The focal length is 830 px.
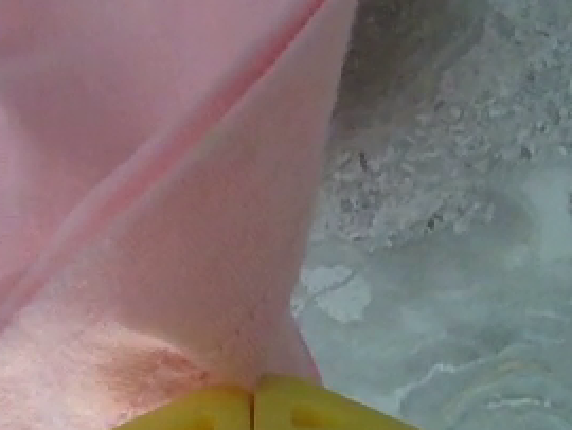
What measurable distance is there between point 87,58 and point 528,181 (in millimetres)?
97

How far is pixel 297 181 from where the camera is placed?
0.405 feet

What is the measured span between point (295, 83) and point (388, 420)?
58mm

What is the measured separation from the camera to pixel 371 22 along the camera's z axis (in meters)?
0.159

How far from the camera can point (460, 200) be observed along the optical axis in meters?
0.161

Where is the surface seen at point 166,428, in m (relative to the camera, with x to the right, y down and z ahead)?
(-0.012, 0.020, 0.082)

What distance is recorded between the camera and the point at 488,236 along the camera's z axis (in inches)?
6.33

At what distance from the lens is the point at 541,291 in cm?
15.9

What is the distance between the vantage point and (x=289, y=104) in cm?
12.4

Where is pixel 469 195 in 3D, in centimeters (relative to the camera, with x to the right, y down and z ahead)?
(3.5, -0.4, 16.0)

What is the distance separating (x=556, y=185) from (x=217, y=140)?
0.068 meters

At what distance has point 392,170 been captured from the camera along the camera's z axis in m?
0.164

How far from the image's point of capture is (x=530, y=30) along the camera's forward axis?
15.0cm

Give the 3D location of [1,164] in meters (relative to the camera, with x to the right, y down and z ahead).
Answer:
(-0.067, -0.012, 0.191)

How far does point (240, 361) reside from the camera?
0.102 m

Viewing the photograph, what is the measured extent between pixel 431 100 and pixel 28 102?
0.092m

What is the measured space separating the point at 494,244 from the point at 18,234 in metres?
0.108

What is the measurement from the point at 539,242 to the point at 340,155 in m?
0.041
